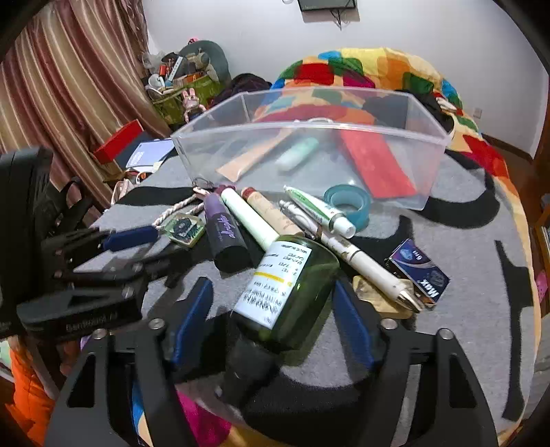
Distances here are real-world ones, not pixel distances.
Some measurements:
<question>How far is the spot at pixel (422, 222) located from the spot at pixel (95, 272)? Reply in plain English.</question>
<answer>The Euclidean distance from the spot at pixel (422, 222) to the spot at pixel (95, 272) measures 24.8 cm.</answer>
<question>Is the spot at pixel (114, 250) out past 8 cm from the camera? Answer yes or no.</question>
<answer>Yes.</answer>
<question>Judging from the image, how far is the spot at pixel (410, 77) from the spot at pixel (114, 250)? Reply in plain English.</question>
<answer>The spot at pixel (410, 77) and the spot at pixel (114, 250) are 97.6 cm apart.</answer>
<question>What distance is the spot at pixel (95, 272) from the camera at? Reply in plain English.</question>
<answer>The z-distance from the camera to the spot at pixel (95, 272) is 9.6 cm.</answer>
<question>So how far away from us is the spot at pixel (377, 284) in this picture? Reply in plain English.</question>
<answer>The spot at pixel (377, 284) sits 10.3 cm from the camera.</answer>
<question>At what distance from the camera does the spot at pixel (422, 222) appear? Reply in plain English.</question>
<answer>The z-distance from the camera to the spot at pixel (422, 222) is 14.9 cm.</answer>
